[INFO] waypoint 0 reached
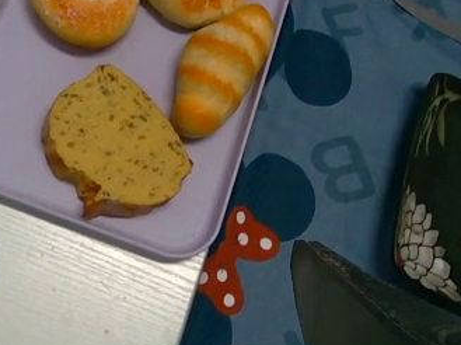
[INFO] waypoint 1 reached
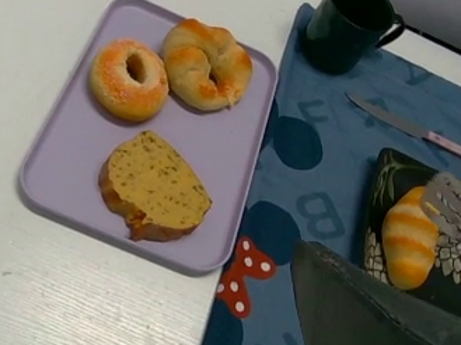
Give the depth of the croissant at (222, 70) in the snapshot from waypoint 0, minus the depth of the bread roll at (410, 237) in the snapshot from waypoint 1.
-157 millimeters
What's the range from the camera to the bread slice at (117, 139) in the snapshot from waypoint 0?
roughly 398 millimeters
